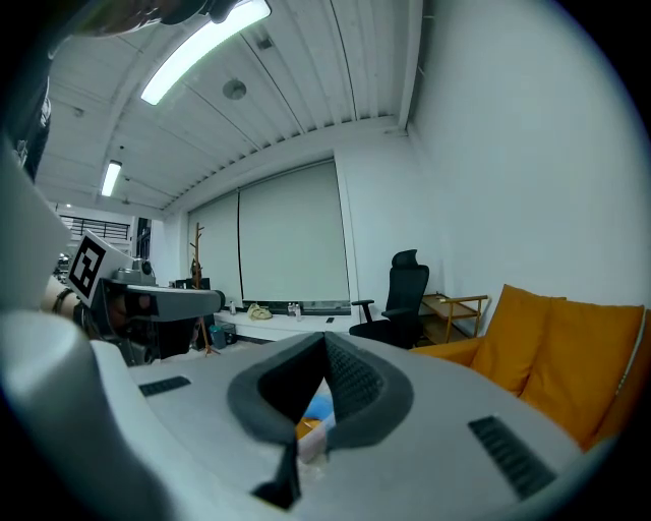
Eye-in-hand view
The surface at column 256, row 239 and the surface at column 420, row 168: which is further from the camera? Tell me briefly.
The surface at column 256, row 239, by depth.
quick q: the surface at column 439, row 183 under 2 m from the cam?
yes
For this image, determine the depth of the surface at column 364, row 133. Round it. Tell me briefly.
The camera is 1.6 m from the surface at column 364, row 133.
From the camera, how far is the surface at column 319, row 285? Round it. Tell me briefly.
It's roughly 1.9 m from the lens.
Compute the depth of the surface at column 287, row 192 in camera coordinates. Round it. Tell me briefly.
About 2.1 m from the camera.
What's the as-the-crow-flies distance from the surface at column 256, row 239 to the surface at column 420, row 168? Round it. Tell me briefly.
I get 2.4 m.
